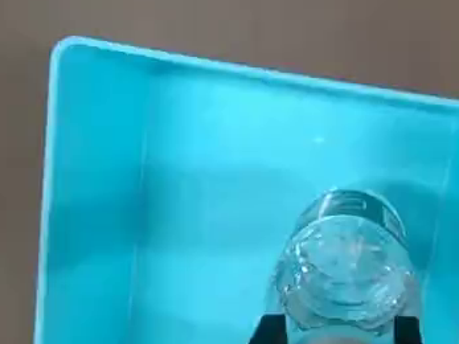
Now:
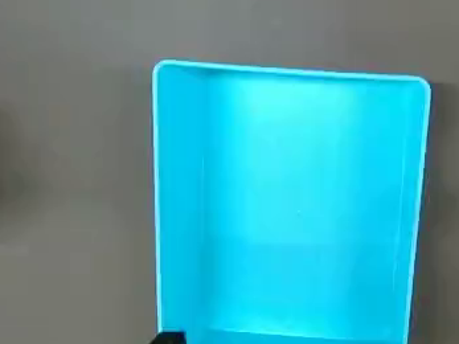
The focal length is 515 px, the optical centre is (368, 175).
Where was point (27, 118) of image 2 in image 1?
out of view
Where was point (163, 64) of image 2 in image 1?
[71, 42]
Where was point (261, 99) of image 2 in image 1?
[235, 115]
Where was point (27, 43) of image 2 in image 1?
out of view
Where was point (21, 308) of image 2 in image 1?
out of view
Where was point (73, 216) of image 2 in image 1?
out of view
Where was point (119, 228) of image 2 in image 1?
[4, 284]
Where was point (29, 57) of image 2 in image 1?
out of view
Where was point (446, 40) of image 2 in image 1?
out of view
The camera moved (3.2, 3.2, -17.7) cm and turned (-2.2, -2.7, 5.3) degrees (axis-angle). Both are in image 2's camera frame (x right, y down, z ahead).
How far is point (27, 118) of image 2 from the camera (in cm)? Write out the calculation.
In image 1: out of view, so can't triangulate
Depth ≈ 55.3 cm
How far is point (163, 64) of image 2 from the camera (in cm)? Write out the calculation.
In image 1: (71, 42)
Lens distortion: small
Without the rotation = (71, 42) rotated by (2.2, 2.7, -5.3) degrees = (88, 51)
Parallax in x = 88 - 163 = -75 px
Pixels from centre = 88 - 368 = -280 px
Depth = (focal length · move right - pixels from centre · move ahead) / parallax = (515 · 3.2 - (-280) · (-17.7)) / (-75) = (1648 - 4956) / (-75) = -3308 / (-75) = 44.1 cm
